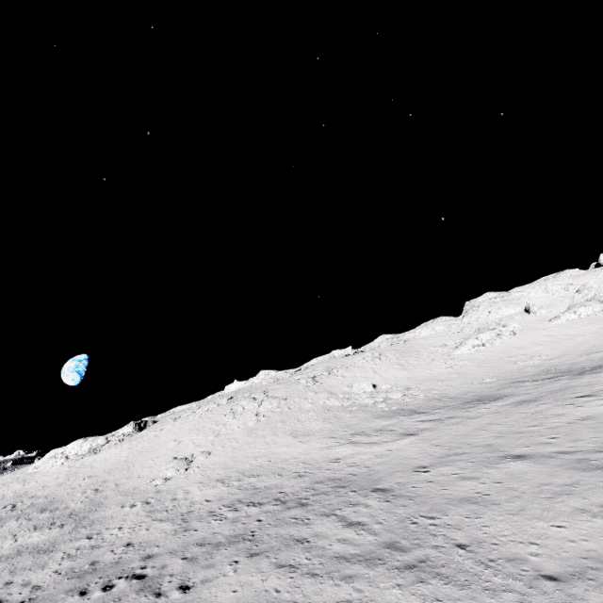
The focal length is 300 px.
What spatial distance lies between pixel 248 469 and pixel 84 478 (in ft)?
65.2

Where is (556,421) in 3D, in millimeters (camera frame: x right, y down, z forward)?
(14384, 6780, 17016)

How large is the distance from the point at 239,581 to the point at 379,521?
17.7 ft

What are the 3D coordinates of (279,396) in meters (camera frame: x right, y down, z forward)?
(-2.95, 12.60, 40.12)

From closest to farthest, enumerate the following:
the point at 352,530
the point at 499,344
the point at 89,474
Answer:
the point at 352,530, the point at 89,474, the point at 499,344

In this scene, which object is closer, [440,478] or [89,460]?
[440,478]

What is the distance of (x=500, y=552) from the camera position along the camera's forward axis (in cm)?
871

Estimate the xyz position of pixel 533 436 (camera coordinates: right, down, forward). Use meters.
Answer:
(12.25, 7.13, 15.90)

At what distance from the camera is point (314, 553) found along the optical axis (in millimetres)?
10680

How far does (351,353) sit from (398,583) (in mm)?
46584

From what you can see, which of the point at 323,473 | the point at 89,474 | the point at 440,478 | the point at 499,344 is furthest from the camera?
the point at 499,344

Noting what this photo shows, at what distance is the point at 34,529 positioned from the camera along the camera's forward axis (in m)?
21.4

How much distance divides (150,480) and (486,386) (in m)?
33.2

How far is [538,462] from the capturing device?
1324 centimetres

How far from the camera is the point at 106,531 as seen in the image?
1836cm

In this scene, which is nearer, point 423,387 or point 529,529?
point 529,529

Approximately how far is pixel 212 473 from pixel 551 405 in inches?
994

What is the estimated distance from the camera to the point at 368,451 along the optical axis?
20.3 meters

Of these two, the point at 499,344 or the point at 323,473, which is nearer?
the point at 323,473

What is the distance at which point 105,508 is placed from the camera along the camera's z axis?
22516mm

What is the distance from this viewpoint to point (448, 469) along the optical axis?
14.6 m

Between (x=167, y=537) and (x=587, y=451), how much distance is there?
20.2 metres

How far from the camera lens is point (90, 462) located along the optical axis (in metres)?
36.3
